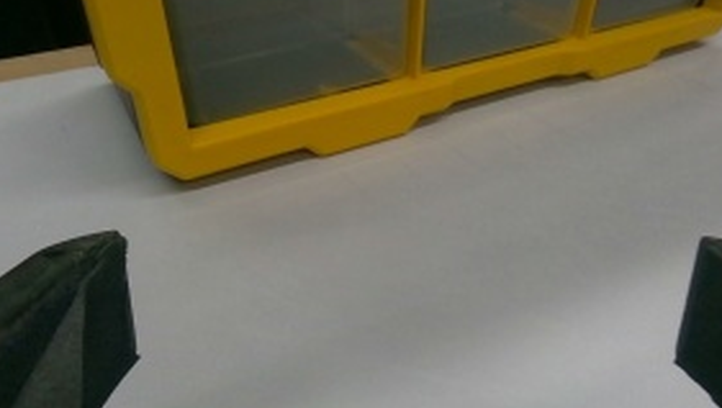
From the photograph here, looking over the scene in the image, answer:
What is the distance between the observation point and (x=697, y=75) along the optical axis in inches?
14.30

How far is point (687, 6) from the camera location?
1.256 ft

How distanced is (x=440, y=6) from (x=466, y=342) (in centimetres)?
17.3

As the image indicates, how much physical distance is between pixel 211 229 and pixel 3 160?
129 millimetres

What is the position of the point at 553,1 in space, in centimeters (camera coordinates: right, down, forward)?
(10.8, -11.4, 31.9)

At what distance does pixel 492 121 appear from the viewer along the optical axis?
0.312 m

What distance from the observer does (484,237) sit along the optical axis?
0.760 ft

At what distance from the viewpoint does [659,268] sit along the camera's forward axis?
21.7cm

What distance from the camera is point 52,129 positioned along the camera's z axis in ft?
0.987

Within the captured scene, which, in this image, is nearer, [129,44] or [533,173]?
[129,44]

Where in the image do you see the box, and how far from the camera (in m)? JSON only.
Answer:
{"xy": [319, 121], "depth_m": 0.266}

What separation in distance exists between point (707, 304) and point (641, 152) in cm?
22.4

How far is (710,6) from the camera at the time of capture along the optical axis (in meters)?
0.387

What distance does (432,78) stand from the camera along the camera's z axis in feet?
0.972

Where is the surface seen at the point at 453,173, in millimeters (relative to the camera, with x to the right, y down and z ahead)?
(44, -15, 271)

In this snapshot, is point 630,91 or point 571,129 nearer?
point 571,129

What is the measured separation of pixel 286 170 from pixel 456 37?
115 millimetres

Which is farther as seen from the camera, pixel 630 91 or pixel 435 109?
pixel 630 91
